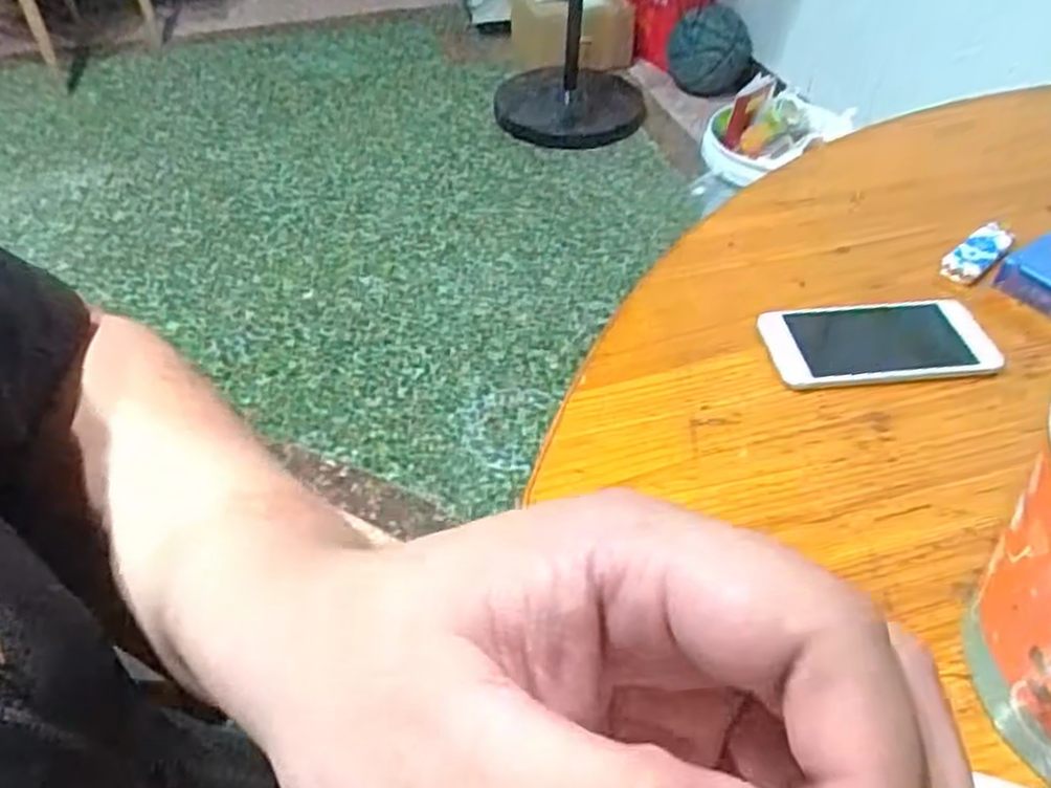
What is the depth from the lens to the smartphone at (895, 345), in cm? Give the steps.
Opposite edges: (767, 352), (988, 335)
Actual size parallel to the image plane ~ 13.5 cm
Size in pixels = sqrt((988 - 767)**2 + (352 - 335)**2) = 222 px
Focal length ~ 830 px
Depth = focal length * actual size / size in pixels = 830 * 13.5 / 222 = 50.5 cm
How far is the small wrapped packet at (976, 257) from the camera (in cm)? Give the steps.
Opposite edges: (947, 279), (1006, 229)
Actual size parallel to the image plane ~ 5.2 cm
Size in pixels = sqrt((1006 - 947)**2 + (279 - 229)**2) = 77 px
Depth = focal length * actual size / size in pixels = 830 * 5.2 / 77 = 56.1 cm
